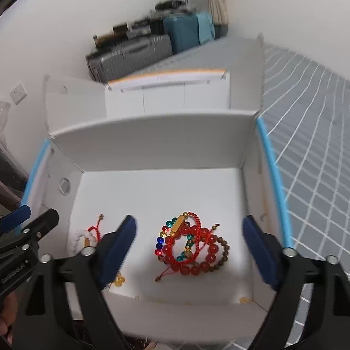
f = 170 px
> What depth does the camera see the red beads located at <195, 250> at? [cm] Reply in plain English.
In this image, the depth of the red beads located at <195, 250> is roughly 21.0 cm.
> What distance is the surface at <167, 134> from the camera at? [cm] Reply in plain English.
The depth of the surface at <167, 134> is 21.9 cm.
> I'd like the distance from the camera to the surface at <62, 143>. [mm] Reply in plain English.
Measured from the camera, the surface at <62, 143> is 241 mm away.
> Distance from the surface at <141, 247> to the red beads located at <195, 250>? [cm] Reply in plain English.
The 3D distance between the red beads located at <195, 250> and the surface at <141, 247> comes to 8.0 cm.
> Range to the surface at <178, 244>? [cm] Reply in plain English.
The camera sees the surface at <178, 244> at a depth of 22.2 cm.
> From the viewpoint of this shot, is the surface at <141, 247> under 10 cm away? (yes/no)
No.
